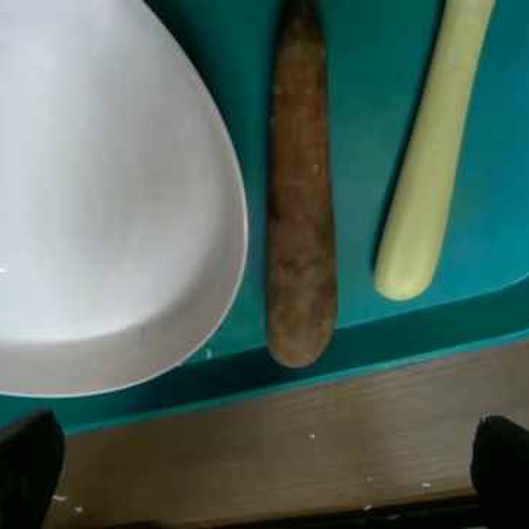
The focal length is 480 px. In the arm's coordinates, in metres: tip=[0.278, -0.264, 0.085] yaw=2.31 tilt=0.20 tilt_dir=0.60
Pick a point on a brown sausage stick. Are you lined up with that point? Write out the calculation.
Brown sausage stick: at (301, 235)
Going straight down, the gripper lands at: (272, 238)
Error right in the image ≈ 0.009 m
Error up in the image ≈ 0.003 m
Image right, in the arm's axes = (cos(yaw), sin(yaw)) = (cos(2.31), sin(2.31)) = (-0.674, 0.739)
Image up, in the arm's axes = (-sin(yaw), cos(yaw)) = (-0.739, -0.674)
Move = error right × image right + error up × image up = 0.009 × (-0.674, 0.739) + 0.003 × (-0.739, -0.674) = (-0.008, 0.005) m
New position = tip + move = (0.278, -0.264) + (-0.008, 0.005) = (0.270, -0.259) m
Distance to move = √((-0.008)² + 0.005²) = 0.009 m
Lined up (within 0.02 m)? 0.009 < 0.02, so yes
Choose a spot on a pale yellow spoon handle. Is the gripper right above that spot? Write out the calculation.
Pale yellow spoon handle: at (416, 225)
Going straight down, the gripper lands at: (272, 238)
Error right in the image ≈ 0.048 m
Error up in the image ≈ -0.002 m
Image right, in the arm's axes = (cos(yaw), sin(yaw)) = (cos(2.31), sin(2.31)) = (-0.674, 0.739)
Image up, in the arm's axes = (-sin(yaw), cos(yaw)) = (-0.739, -0.674)
Move = error right × image right + error up × image up = 0.048 × (-0.674, 0.739) + (-0.002) × (-0.739, -0.674) = (-0.031, 0.037) m
New position = tip + move = (0.278, -0.264) + (-0.031, 0.037) = (0.247, -0.227) m
Distance to move = √((-0.031)² + 0.037²) = 0.048 m
Lined up (within 0.02 m)? 0.048 ≥ 0.02, so no
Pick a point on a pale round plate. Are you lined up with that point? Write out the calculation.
Pale round plate: at (24, 218)
Going straight down, the gripper lands at: (272, 238)
Error right in the image ≈ -0.089 m
Error up in the image ≈ -0.006 m (measured in the arm's xy plane; from this camera angle, the point appears above the landing spot)
Image right, in the arm's axes = (cos(yaw), sin(yaw)) = (cos(2.31), sin(2.31)) = (-0.674, 0.739)
Image up, in the arm's axes = (-sin(yaw), cos(yaw)) = (-0.739, -0.674)
Move = error right × image right + error up × image up = -0.089 × (-0.674, 0.739) + (-0.006) × (-0.739, -0.674) = (0.064, -0.062) m
New position = tip + move = (0.278, -0.264) + (0.064, -0.062) = (0.342, -0.326) m
Distance to move = √(0.064² + (-0.062)²) = 0.089 m
Lined up (within 0.02 m)? 0.089 ≥ 0.02, so no
